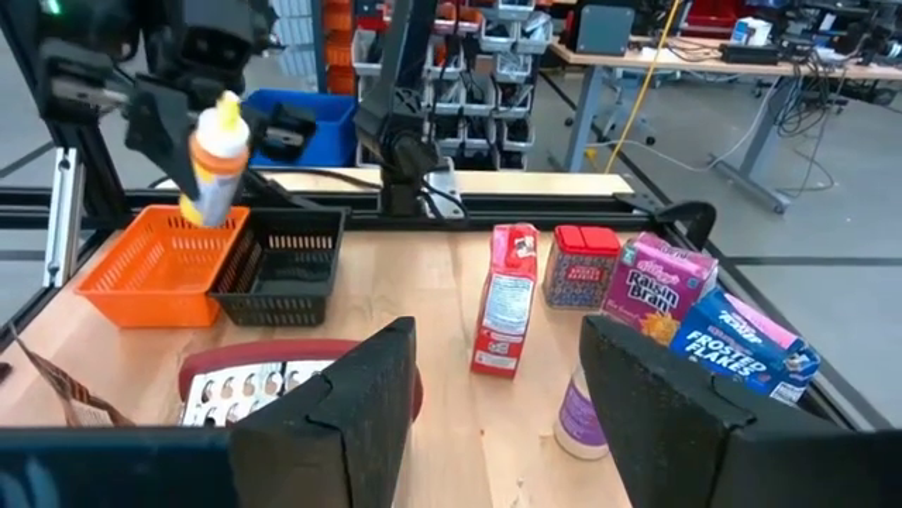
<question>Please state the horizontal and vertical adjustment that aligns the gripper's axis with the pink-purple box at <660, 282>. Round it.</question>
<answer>It's 0.17 metres to the right and 0.11 metres down in the gripper's frame.</answer>
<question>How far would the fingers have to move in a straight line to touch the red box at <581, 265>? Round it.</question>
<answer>Close to 0.40 metres.</answer>
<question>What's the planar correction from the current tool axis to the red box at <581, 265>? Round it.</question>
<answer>To center the red box at <581, 265> on the tool axis, the gripper moves 0.13 metres to the right and 0.13 metres down.</answer>
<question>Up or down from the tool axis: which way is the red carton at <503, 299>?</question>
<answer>In the tool frame, the vertical direction toward the red carton at <503, 299> is down.</answer>
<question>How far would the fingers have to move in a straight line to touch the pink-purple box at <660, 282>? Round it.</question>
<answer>Close to 0.33 metres.</answer>
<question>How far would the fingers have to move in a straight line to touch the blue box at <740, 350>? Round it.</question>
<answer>Close to 0.30 metres.</answer>
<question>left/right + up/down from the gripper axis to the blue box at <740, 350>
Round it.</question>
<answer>To line the gripper up with the blue box at <740, 350> in its own frame, it should move 0.20 metres to the right and 0.12 metres down.</answer>
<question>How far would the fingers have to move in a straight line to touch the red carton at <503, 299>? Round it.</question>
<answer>Close to 0.27 metres.</answer>
